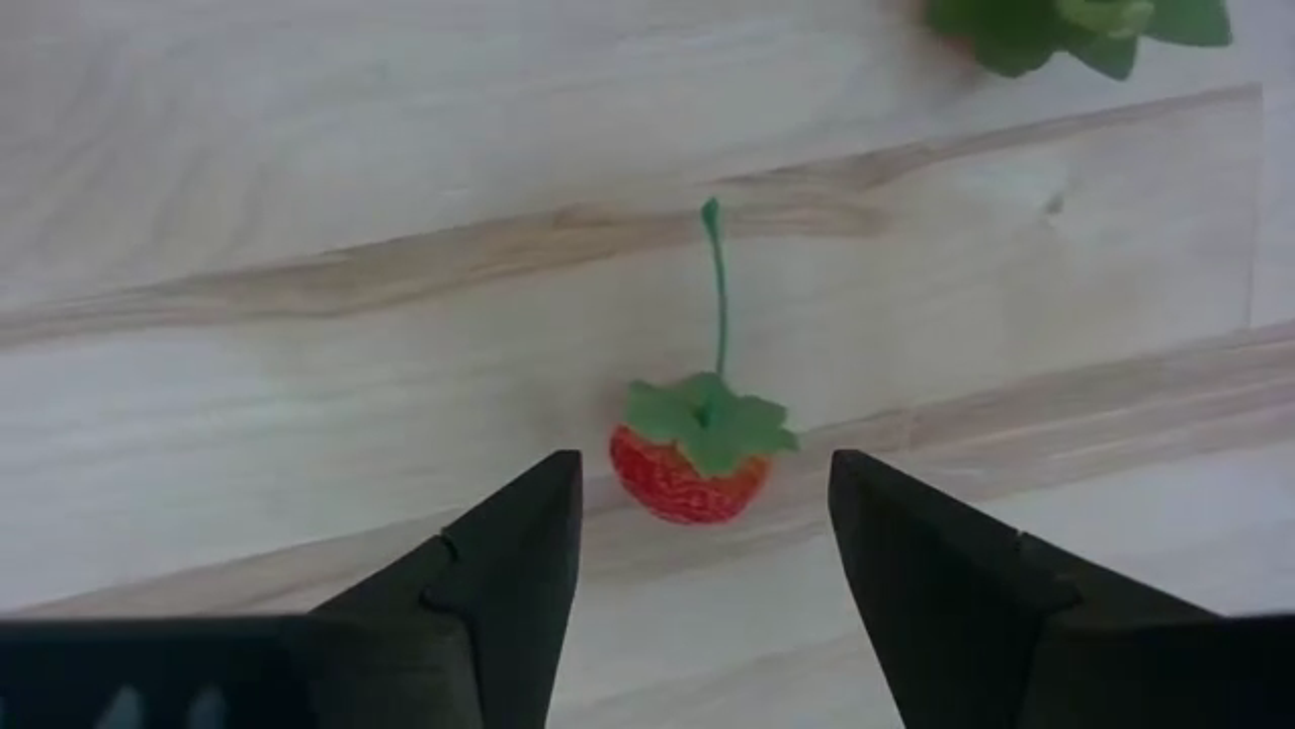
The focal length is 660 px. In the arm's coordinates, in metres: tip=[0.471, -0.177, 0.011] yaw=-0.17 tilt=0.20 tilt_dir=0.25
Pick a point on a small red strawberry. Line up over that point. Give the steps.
Small red strawberry: pixel (688, 460)
Going straight down, the gripper lands at: (713, 484)
Gap right in the picture: about -0.004 m
Gap up in the picture: about 0.005 m
Picture right, in the arm's axes = (cos(yaw), sin(yaw)) = (cos(-0.17), sin(-0.17)) = (0.986, -0.169)
Picture up, in the arm's axes = (-sin(yaw), cos(yaw)) = (0.169, 0.986)
Move = gap right * picture right + gap up * picture up = -0.004 * (0.986, -0.169) + 0.005 * (0.169, 0.986) = (-0.003, 0.006) m
New position = tip + move = (0.471, -0.177) + (-0.003, 0.006) = (0.468, -0.171) m
Distance to move = sqrt((-0.003)^2 + 0.006^2) = 0.007 m
Lined up to begin with (within 0.02 m)? 0.007 < 0.02, so yes
